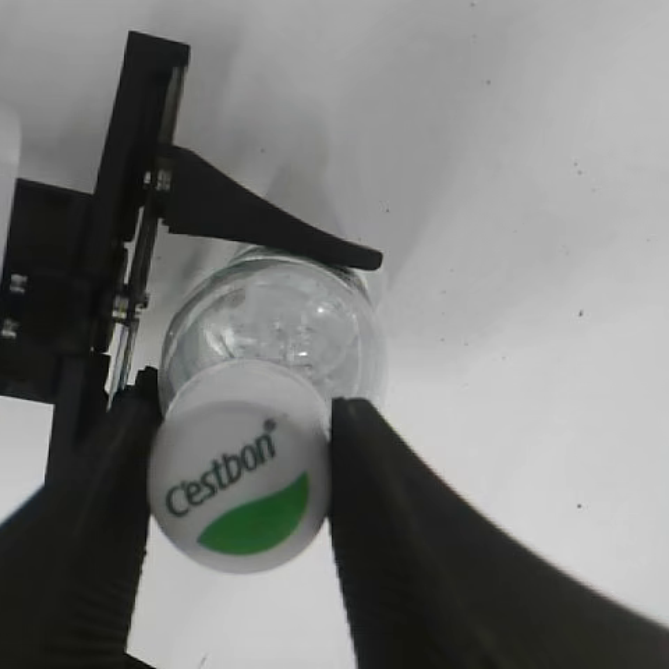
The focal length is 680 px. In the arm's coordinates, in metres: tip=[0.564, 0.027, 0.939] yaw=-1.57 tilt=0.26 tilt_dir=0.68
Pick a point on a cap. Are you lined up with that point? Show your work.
Cap: pixel (239, 482)
Where the gripper would land: (242, 451)
Offset right in the image ≈ 0.000 m
Offset up in the image ≈ -0.002 m
Image right, in the arm's axes = (cos(yaw), sin(yaw)) = (cos(-1.57), sin(-1.57)) = (0.001, -1.000)
Image up, in the arm's axes = (-sin(yaw), cos(yaw)) = (1.000, 0.001)
Move = offset right × image right + offset up × image up = 0.000 × (0.001, -1.000) + (-0.002) × (1.000, 0.001) = (-0.002, 0.000) m
Goal = tip + move = (0.564, 0.027) + (-0.002, 0.000) = (0.562, 0.027) m
Length of the move = √((-0.002)² + 0.000²) = 0.002 m
Lined up (within 0.02 m)? 0.002 < 0.02, so yes
